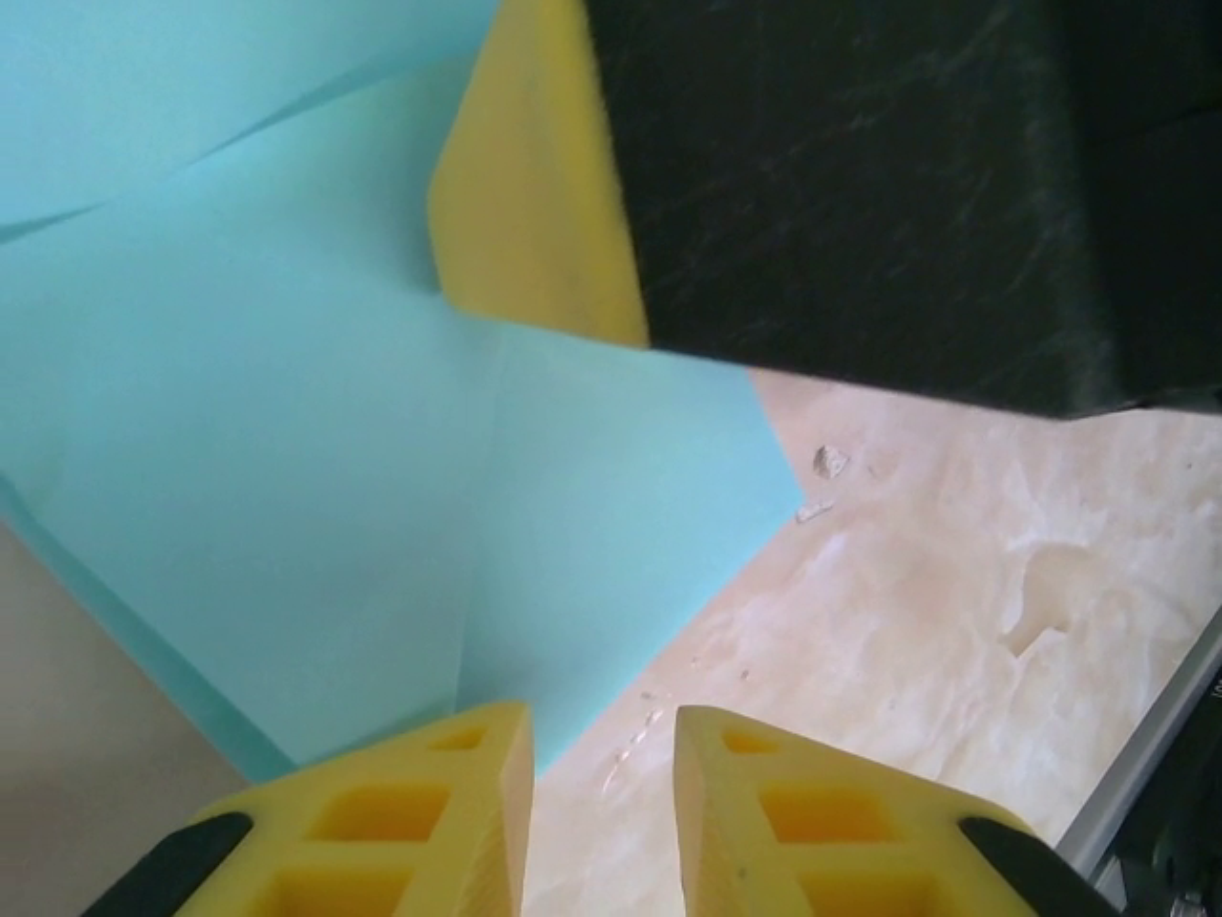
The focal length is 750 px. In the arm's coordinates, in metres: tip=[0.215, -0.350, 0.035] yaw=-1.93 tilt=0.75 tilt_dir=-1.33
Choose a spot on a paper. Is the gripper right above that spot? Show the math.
Paper: pixel (354, 507)
Where the gripper would land: (518, 691)
Gap right in the image ≈ -0.024 m
Gap up in the image ≈ 0.029 m
Image right, in the arm's axes = (cos(yaw), sin(yaw)) = (cos(-1.93), sin(-1.93)) = (-0.352, -0.936)
Image up, in the arm's axes = (-sin(yaw), cos(yaw)) = (0.936, -0.352)
Move = gap right × image right + gap up × image up = -0.024 × (-0.352, -0.936) + 0.029 × (0.936, -0.352) = (0.036, 0.012) m
New position = tip + move = (0.215, -0.350) + (0.036, 0.012) = (0.251, -0.338) m
Length of the move = √(0.036² + 0.012²) = 0.038 m
Lined up (within 0.02 m)? 0.038 ≥ 0.02, so no
